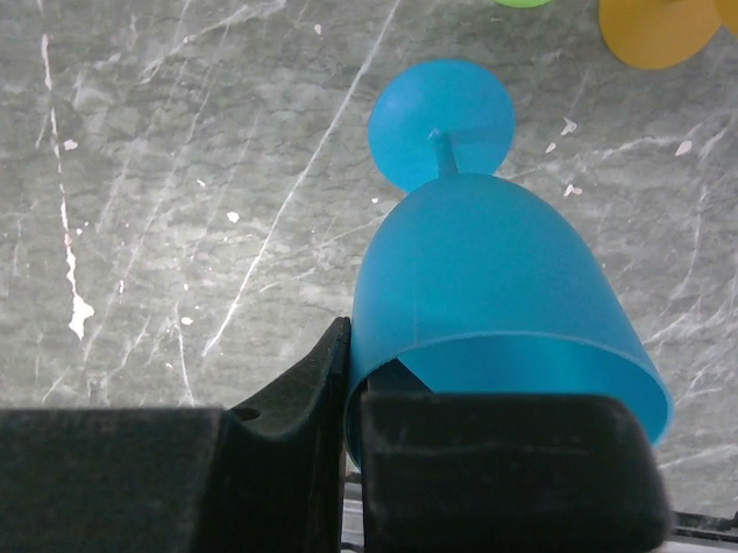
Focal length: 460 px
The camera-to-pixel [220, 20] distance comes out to 0.26m.
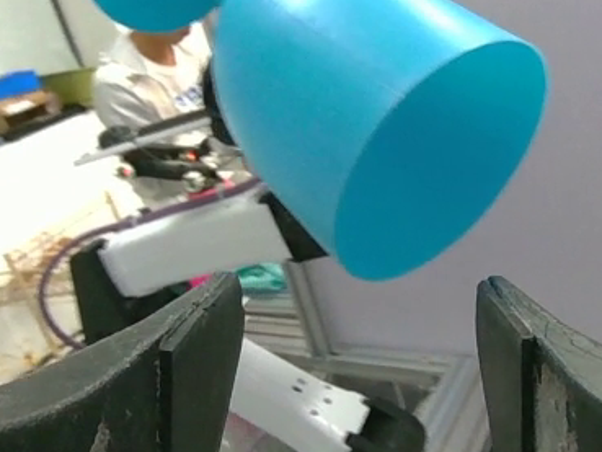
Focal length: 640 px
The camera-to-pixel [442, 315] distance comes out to 0.85m.
